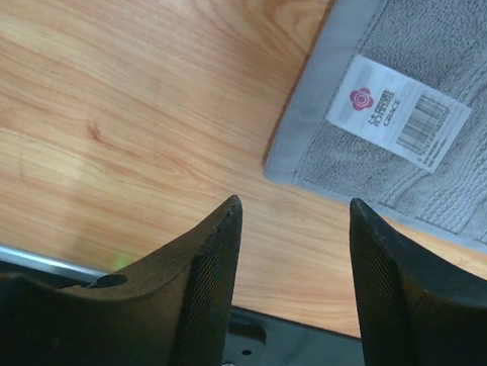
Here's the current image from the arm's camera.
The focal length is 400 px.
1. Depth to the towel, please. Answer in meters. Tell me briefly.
Close to 0.147 meters.
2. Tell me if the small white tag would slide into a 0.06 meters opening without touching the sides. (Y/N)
Y
